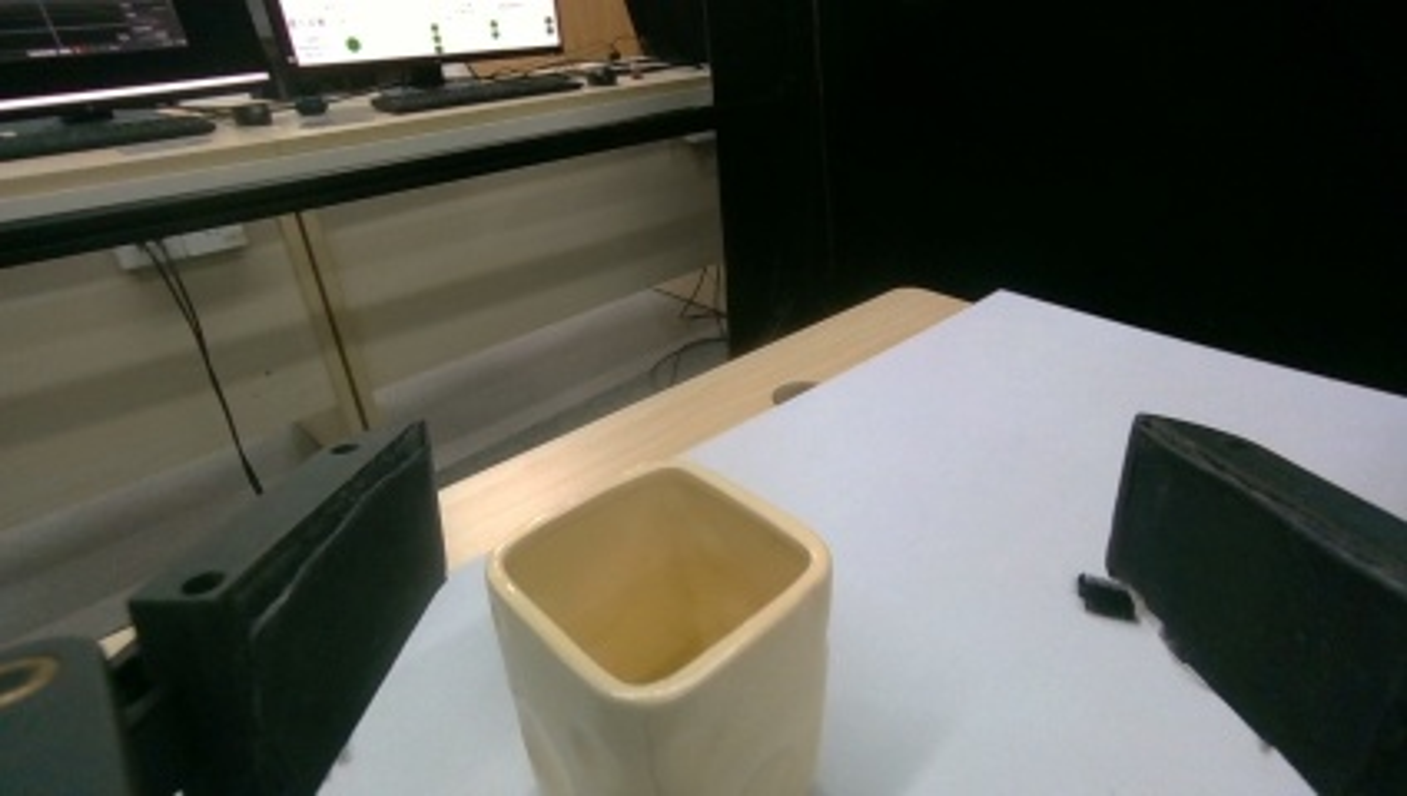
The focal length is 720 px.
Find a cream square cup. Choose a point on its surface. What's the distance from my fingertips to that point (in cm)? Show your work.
Where the fingertips would meet: pixel (766, 445), depth: about 11.4 cm
Cream square cup: pixel (662, 588), depth: about 27.1 cm
Ahead = object depth - fingertip depth = 27.1 - 11.4 = 15.7 cm
Right of the fingertips: about -2.6 cm
Down from the fingertips: about 6.4 cm
Straight-line distance = sqrt(ahead^2 + right^2 + down^2) = sqrt(15.7^2 + (-2.6)^2 + 6.4^2) = 17.2 cm
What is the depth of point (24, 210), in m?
0.771
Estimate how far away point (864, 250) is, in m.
1.519
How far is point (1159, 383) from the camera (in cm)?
50.7
